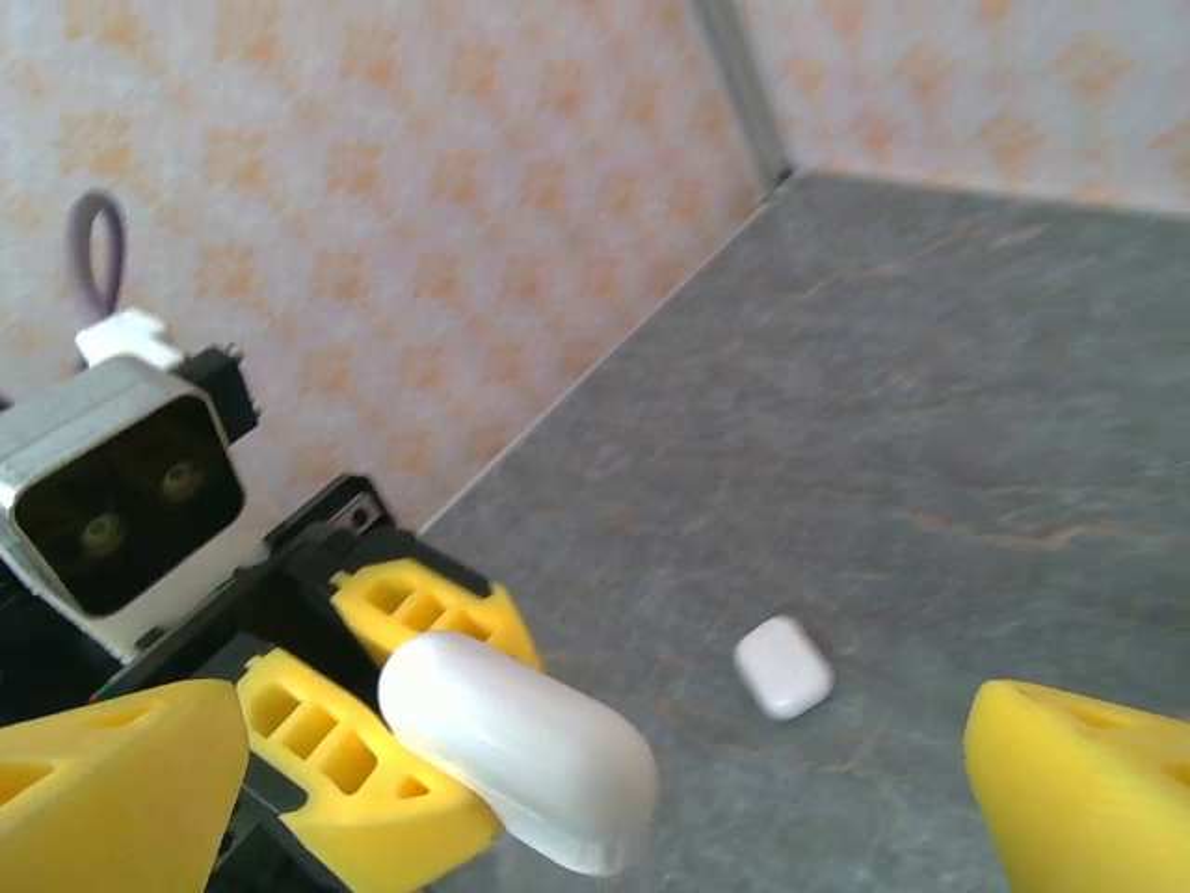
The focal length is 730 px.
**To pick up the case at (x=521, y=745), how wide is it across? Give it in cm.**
2.6

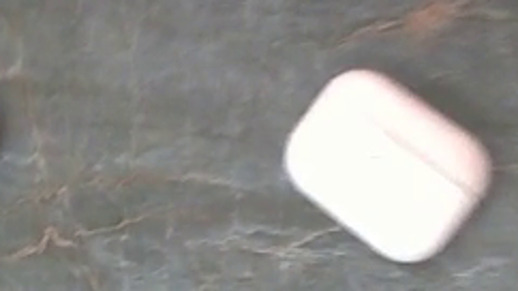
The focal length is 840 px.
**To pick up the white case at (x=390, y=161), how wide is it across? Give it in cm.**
5.9

